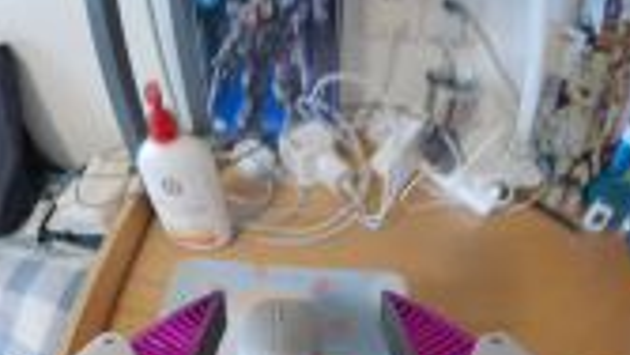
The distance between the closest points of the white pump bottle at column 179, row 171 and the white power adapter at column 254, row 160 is 4.3 inches.
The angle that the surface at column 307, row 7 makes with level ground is 89 deg.
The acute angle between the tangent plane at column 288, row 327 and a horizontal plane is 13 deg.
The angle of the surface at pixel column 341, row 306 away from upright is 90 deg.
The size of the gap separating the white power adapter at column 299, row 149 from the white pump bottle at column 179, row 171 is 4.7 inches.
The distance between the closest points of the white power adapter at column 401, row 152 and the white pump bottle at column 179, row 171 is 6.9 inches.
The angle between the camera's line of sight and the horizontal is 43 deg.
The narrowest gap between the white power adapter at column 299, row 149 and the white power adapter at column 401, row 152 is 2.2 inches.
